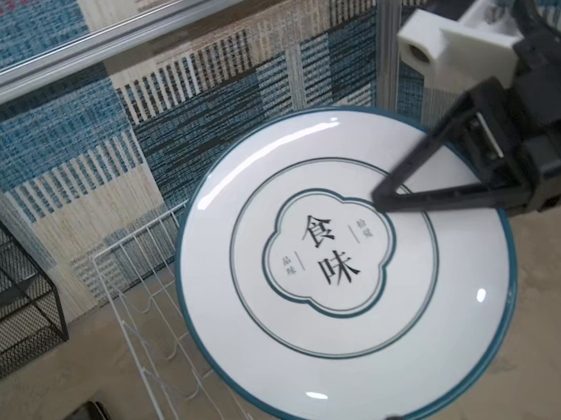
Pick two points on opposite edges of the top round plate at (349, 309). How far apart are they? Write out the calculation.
Real size ~ 19.4 cm
Edges: (223, 155), (461, 393)
Size in the image = sqrt((461 - 223)**2 + (393 - 155)**2) = 337 px
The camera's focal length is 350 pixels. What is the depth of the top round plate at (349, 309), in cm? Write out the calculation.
Depth = focal length * real size / size in the image = 350 * 19.4 / 337 = 20.1 cm
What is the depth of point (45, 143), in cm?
52.9
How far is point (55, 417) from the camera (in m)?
0.521
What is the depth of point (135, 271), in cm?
68.6
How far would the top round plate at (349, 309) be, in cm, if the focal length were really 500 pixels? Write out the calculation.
Depth = focal length * real size / size in the image = 500 * 19.4 / 337 = 28.8 cm
